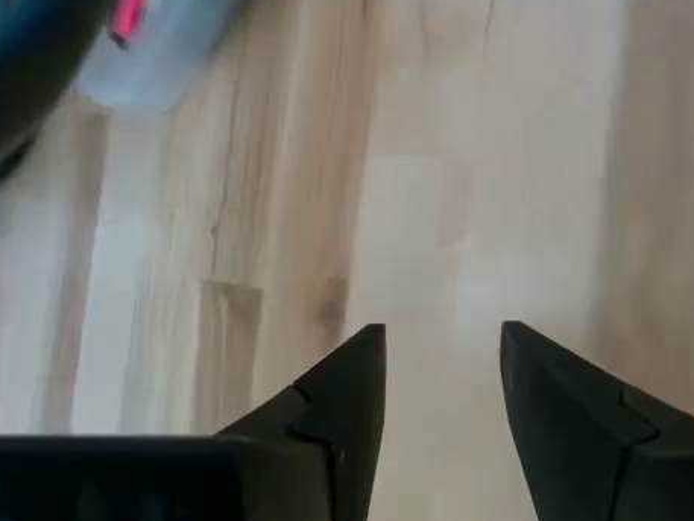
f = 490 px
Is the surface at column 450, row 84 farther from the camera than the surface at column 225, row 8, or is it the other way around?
the surface at column 225, row 8
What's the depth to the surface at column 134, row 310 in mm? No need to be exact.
264 mm
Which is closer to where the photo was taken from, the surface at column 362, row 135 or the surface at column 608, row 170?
the surface at column 608, row 170
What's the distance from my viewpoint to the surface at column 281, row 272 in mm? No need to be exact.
210 mm
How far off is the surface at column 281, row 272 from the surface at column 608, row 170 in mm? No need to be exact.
131 mm
